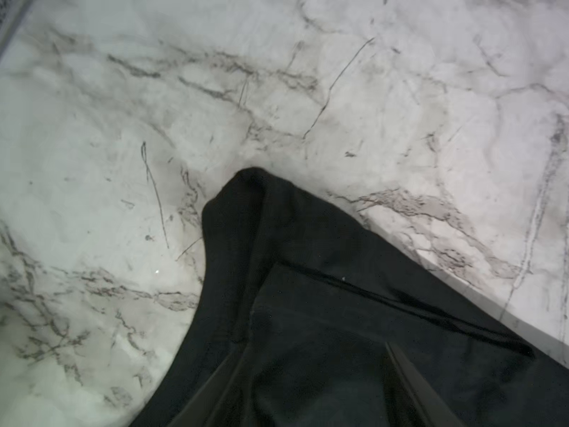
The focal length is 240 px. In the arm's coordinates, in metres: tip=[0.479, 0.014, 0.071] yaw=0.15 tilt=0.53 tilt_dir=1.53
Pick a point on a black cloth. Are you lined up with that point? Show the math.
Black cloth: at (311, 292)
Going straight down, the gripper lands at: (304, 308)
Error right in the picture ≈ 0.005 m
Error up in the picture ≈ 0.009 m
Picture right, in the arm's axes = (cos(yaw), sin(yaw)) = (cos(0.15), sin(0.15)) = (0.989, 0.149)
Picture up, in the arm's axes = (-sin(yaw), cos(yaw)) = (-0.149, 0.989)
Move = error right · picture right + error up · picture up = 0.005 · (0.989, 0.149) + 0.009 · (-0.149, 0.989) = (0.004, 0.010) m
New position = tip + move = (0.479, 0.014) + (0.004, 0.010) = (0.483, 0.024) m
Distance to move = √(0.004² + 0.010²) = 0.011 m
Lined up (within 0.02 m)? 0.011 < 0.02, so yes
